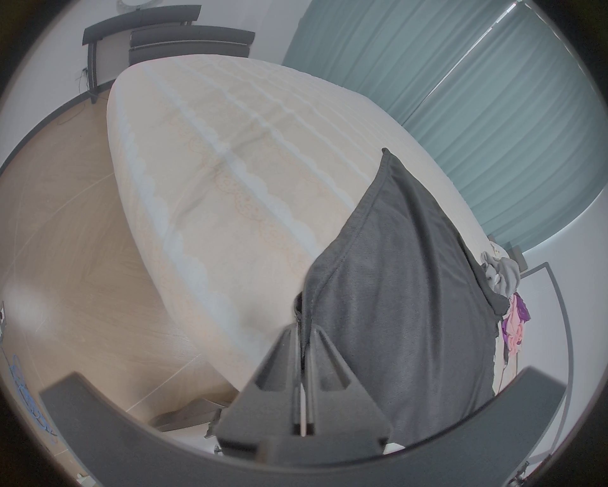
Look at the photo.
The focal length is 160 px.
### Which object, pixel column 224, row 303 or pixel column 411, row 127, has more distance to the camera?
Pixel column 411, row 127

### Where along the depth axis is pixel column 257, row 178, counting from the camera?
134 mm

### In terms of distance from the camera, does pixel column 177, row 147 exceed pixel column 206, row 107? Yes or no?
No

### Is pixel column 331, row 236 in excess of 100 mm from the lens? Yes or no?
Yes

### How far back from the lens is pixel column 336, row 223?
145 mm

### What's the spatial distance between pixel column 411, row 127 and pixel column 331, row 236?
1658 mm

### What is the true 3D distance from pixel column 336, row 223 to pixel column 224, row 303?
109 mm

